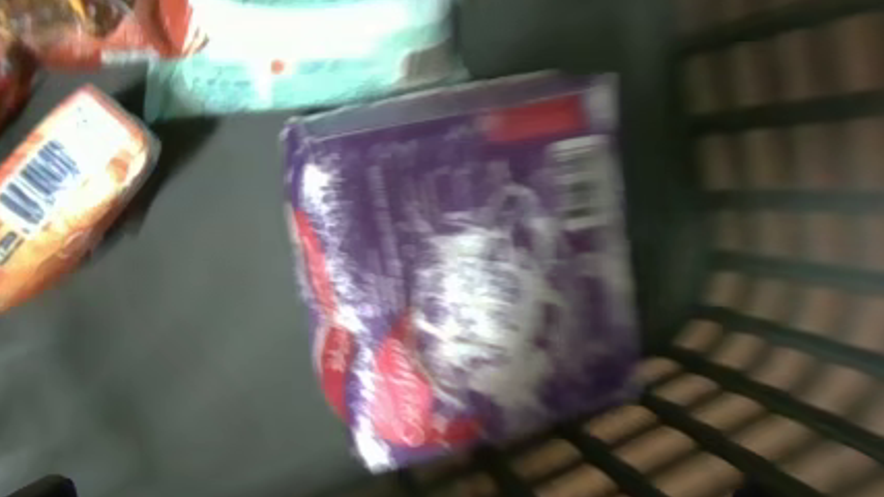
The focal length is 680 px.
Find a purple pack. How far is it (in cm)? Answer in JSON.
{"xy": [466, 264], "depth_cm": 23.4}
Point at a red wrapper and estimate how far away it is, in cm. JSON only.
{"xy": [1, 52], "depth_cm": 20.7}
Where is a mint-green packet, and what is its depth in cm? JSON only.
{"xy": [319, 23], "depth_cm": 22.9}
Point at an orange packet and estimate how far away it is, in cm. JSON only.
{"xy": [42, 199], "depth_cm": 20.4}
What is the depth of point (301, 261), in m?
0.246
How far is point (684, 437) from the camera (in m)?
0.255
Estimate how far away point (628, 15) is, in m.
0.301
